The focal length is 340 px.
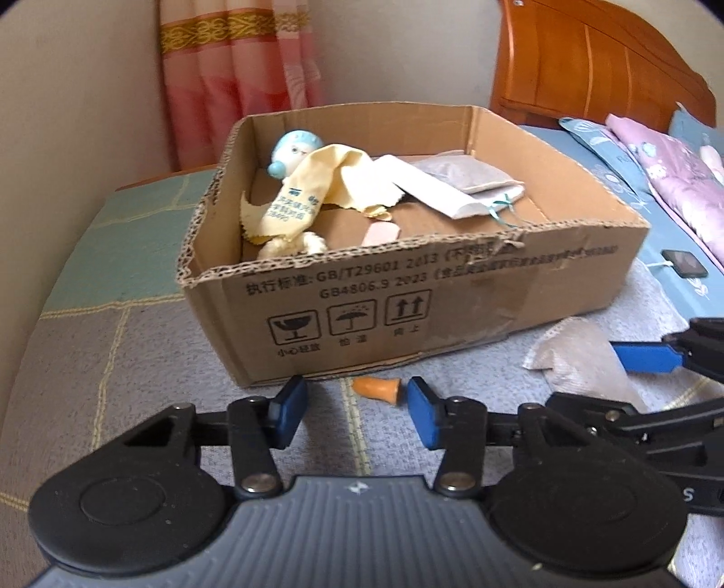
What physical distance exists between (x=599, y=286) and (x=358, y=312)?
0.15 metres

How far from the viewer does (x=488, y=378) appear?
0.17 meters

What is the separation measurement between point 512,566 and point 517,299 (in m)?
0.14

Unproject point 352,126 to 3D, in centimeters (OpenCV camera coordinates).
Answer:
(-0.6, -17.8, 30.7)

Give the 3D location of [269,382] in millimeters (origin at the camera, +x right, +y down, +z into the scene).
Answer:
(-44, 39, 161)

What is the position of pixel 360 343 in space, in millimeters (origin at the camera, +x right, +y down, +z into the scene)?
(1, 18, 153)

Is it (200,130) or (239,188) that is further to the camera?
(200,130)

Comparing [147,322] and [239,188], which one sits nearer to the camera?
[147,322]

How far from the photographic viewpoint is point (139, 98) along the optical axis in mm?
399

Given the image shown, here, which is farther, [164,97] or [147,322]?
[164,97]

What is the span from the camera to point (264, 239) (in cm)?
20.6

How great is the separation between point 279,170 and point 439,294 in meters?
0.18

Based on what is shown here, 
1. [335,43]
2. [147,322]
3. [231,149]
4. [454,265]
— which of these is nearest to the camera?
[454,265]

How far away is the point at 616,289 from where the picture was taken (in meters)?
0.18

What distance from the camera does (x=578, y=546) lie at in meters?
0.04

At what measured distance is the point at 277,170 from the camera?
0.832ft

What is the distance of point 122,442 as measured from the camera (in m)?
0.07

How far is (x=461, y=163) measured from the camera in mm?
258

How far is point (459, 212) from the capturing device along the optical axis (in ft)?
0.70

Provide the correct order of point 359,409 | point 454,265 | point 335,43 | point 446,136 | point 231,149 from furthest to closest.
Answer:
1. point 335,43
2. point 446,136
3. point 231,149
4. point 359,409
5. point 454,265

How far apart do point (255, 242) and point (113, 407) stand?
13.8 cm

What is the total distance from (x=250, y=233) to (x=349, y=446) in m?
0.15

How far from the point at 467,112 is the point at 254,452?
37.4 cm
